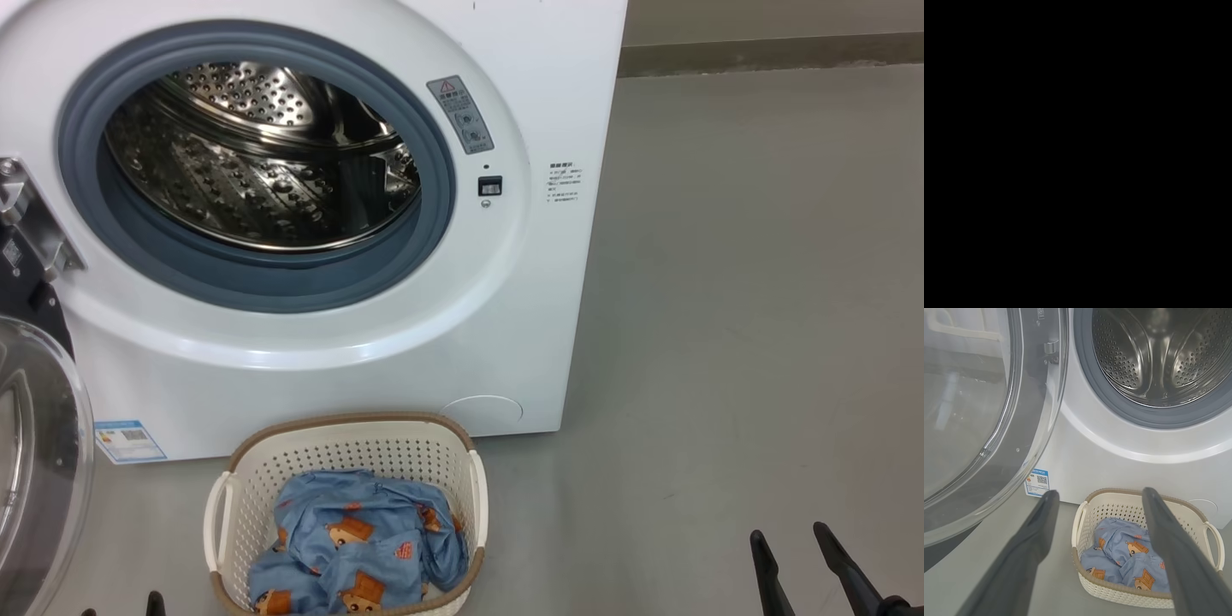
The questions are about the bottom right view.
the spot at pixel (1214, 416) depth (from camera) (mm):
363
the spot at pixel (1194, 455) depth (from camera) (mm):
411
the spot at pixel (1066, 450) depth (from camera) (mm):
463
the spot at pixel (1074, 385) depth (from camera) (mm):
382
